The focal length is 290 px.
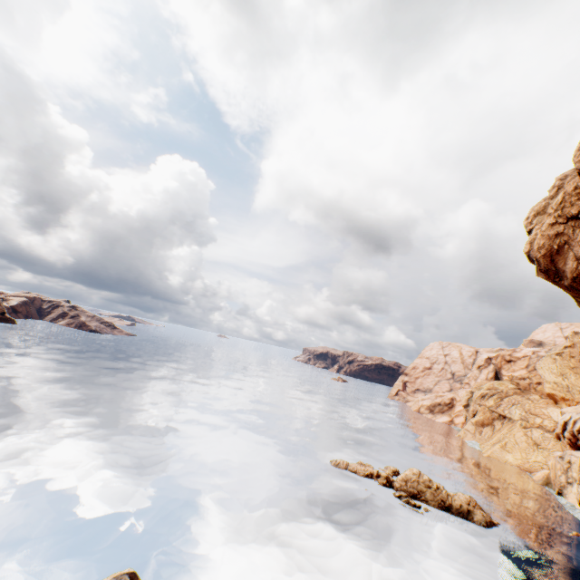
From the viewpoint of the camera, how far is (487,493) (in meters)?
37.9

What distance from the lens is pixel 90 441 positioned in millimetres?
28875

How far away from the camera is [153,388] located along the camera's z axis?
5416 cm

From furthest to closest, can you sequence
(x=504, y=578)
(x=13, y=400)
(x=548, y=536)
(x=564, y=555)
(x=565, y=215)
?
(x=13, y=400), (x=548, y=536), (x=564, y=555), (x=504, y=578), (x=565, y=215)

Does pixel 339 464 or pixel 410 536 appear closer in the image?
pixel 410 536

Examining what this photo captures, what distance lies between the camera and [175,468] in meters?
27.3

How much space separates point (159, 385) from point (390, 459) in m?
43.4

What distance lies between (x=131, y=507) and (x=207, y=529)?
578 cm

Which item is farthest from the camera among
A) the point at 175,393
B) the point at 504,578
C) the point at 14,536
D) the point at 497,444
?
the point at 497,444

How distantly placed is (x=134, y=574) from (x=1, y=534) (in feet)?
28.0

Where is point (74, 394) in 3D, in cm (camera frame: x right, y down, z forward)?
(-3085, 1500, 4156)

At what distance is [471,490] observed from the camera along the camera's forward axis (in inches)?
1485

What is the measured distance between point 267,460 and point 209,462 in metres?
6.97

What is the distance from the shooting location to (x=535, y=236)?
915 inches

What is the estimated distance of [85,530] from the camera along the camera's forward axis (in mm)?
17844

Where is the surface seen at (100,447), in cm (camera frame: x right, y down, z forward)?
(-1849, 1532, 2825)

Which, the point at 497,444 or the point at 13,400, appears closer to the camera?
the point at 13,400

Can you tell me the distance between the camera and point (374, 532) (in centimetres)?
2409

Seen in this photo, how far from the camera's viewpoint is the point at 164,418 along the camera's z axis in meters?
39.9

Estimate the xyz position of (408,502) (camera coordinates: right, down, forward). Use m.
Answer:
(12.30, 22.11, 30.17)

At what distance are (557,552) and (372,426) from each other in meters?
35.5

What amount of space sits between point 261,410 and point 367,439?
1962 cm

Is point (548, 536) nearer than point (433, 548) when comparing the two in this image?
No
